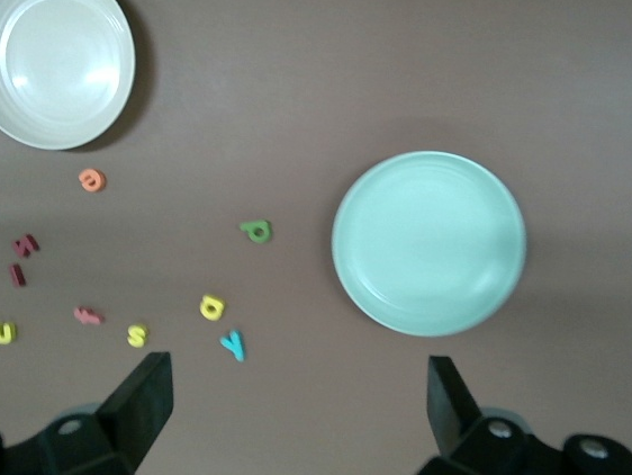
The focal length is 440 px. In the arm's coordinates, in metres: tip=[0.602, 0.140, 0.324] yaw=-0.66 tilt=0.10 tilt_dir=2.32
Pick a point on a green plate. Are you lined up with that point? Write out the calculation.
Green plate: pixel (427, 243)
Going straight down, the gripper lands at: (349, 232)
Error right in the picture ~ 0.086 m
Error up in the picture ~ -0.013 m
Picture right, in the arm's axes = (cos(yaw), sin(yaw)) = (cos(-0.66), sin(-0.66)) = (0.790, -0.613)
Picture up, in the arm's axes = (-sin(yaw), cos(yaw)) = (0.613, 0.790)
Move = error right * picture right + error up * picture up = 0.086 * (0.790, -0.613) + (-0.013) * (0.613, 0.790) = (0.060, -0.063) m
New position = tip + move = (0.602, 0.140) + (0.060, -0.063) = (0.662, 0.077) m
Distance to move = sqrt(0.060**2 + (-0.063)**2) = 0.087 m
Lined up (within 0.02 m)? 0.087 >= 0.02, so no
